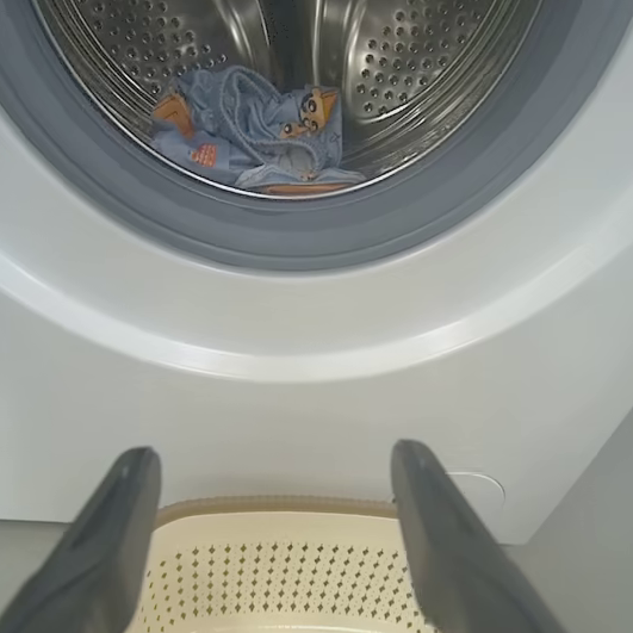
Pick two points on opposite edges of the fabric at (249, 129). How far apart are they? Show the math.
True span ≈ 13.8 cm
Endpoints: (158, 107), (341, 151)
Span in the image = √((341 − 158)² + (151 − 107)²) = 188 px
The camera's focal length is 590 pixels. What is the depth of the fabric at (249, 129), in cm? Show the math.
Depth = focal length × true span ÷ span in the image = 590 × 13.8 ÷ 188 = 43.3 cm
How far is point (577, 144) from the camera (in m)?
0.31
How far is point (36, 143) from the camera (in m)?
0.30
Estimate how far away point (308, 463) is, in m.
0.45
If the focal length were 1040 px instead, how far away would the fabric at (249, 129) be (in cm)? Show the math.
Depth = focal length × true span ÷ span in the image = 1040 × 13.8 ÷ 188 = 76.3 cm
